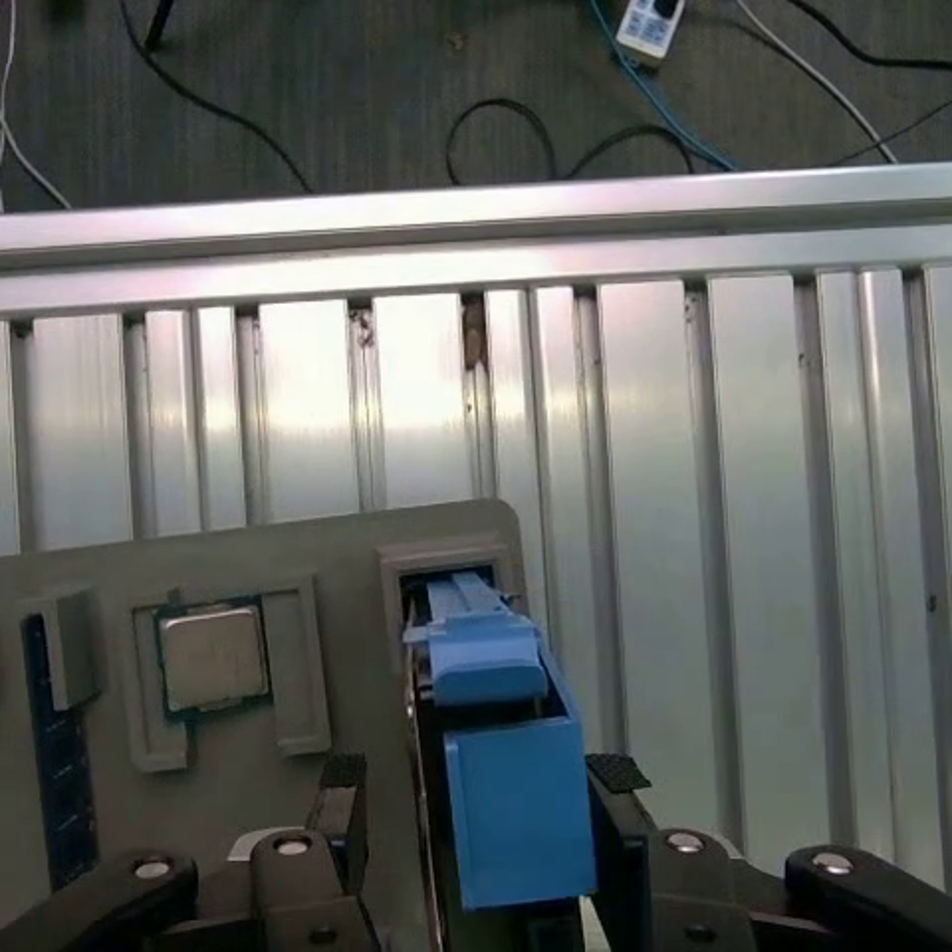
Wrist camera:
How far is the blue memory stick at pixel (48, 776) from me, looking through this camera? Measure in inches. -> Relative to the camera, the blue memory stick at pixel (48, 776) sits at a depth of 9.5 in.
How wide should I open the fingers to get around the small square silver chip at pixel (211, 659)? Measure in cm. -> From the image, the width of the small square silver chip at pixel (211, 659) is estimated at 3.2 cm.
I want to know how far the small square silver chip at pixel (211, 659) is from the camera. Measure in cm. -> The distance between the lens and the small square silver chip at pixel (211, 659) is 25.7 cm.
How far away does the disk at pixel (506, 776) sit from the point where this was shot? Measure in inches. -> Seen from the camera, the disk at pixel (506, 776) lies at a depth of 4.6 in.
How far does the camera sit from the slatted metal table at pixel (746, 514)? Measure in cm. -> The distance between the lens and the slatted metal table at pixel (746, 514) is 28.1 cm.
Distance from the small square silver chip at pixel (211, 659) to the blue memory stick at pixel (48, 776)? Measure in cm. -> The blue memory stick at pixel (48, 776) and the small square silver chip at pixel (211, 659) are 5.9 cm apart.
